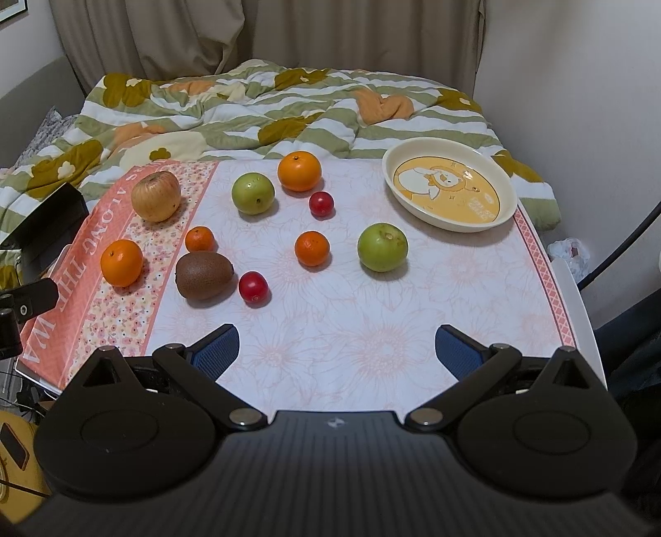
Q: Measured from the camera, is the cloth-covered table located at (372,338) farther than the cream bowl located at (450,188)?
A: No
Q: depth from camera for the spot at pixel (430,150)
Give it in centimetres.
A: 46.3 cm
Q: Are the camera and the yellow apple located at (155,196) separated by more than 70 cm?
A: No
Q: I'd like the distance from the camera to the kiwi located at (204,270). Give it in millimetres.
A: 291 mm
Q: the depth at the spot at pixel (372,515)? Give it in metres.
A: 0.033 m
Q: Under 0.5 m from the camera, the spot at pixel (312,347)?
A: Yes
